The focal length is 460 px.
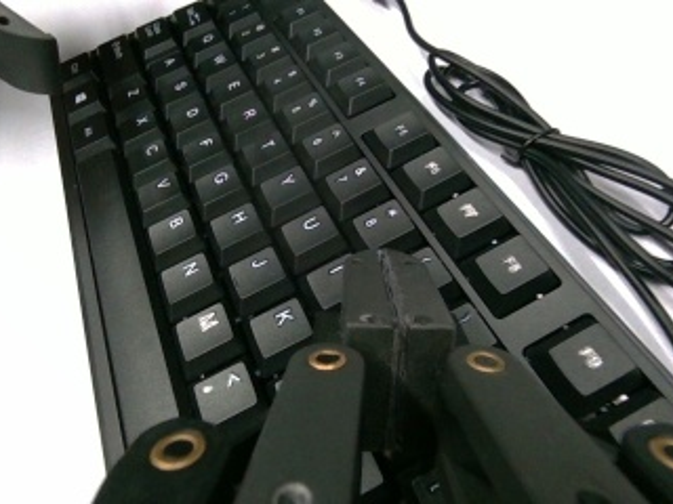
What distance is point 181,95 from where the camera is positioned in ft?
0.590

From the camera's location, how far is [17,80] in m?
0.130

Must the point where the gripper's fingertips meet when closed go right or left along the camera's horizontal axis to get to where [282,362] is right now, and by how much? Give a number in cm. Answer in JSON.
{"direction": "left", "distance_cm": 2.2}

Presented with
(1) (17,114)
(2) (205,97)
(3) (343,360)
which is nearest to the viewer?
(3) (343,360)

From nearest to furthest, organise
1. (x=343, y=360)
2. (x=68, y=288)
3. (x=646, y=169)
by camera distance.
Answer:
(x=343, y=360)
(x=646, y=169)
(x=68, y=288)

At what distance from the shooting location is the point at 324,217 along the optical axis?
0.444 ft

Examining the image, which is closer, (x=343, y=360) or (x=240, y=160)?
(x=343, y=360)

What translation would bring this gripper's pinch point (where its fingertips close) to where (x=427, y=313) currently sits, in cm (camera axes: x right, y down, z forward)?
(0.7, 0.4, -3.7)

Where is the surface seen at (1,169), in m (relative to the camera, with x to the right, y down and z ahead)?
(-0.150, -0.037, 0.202)

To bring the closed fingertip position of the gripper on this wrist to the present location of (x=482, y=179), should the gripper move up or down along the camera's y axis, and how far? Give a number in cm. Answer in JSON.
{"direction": "up", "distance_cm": 2.8}

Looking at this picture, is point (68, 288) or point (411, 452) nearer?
point (411, 452)

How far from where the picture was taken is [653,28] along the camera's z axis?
7.34 inches

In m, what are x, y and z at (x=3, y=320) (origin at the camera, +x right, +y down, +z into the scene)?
(-0.117, 0.024, 0.159)

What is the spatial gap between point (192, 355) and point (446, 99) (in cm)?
12.7

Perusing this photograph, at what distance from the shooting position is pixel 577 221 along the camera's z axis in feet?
0.459

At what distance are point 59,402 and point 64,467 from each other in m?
0.020

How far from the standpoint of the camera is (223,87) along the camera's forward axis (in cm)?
17.7

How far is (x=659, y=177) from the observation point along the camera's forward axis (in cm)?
13.5

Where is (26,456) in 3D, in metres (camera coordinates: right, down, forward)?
(-0.091, 0.060, 0.132)

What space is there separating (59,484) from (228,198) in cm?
9.5

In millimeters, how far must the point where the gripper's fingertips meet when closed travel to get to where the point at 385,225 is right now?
23

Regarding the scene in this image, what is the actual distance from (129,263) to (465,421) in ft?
0.381

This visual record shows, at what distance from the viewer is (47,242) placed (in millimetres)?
174

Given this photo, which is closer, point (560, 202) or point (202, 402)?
point (202, 402)

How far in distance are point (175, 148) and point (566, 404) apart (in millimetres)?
150

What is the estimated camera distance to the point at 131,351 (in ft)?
0.414
